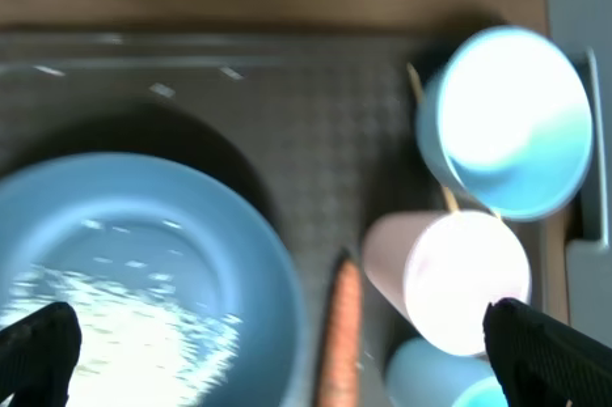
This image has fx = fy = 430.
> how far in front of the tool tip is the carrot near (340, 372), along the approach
12.1 cm forward.
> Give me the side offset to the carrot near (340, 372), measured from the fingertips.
That's 3.7 cm to the right.
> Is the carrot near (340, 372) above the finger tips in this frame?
No.
